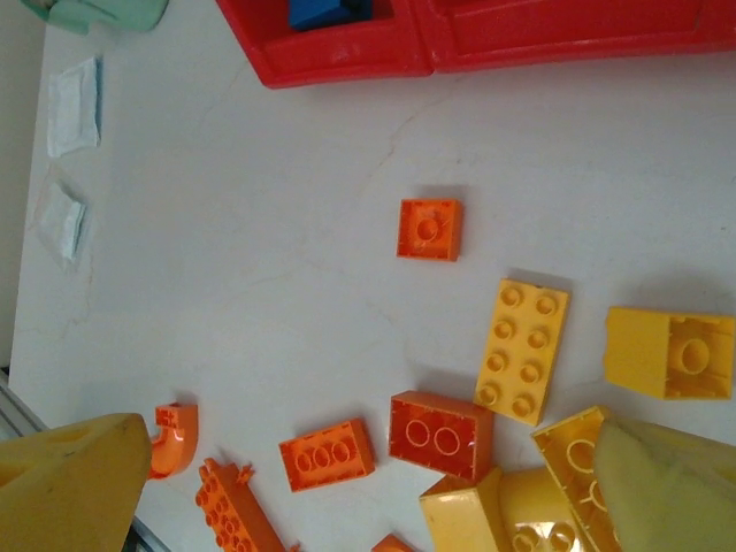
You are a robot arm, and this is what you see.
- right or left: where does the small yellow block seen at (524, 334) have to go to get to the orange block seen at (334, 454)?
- left
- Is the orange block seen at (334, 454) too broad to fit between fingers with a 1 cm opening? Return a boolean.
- true
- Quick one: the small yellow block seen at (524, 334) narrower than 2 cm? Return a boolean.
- false
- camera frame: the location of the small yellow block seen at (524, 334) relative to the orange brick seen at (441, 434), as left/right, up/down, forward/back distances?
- right: 3.7 cm, up: 5.0 cm and back: 1.1 cm
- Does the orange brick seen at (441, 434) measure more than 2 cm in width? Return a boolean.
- true
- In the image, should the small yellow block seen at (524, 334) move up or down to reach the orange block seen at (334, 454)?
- down
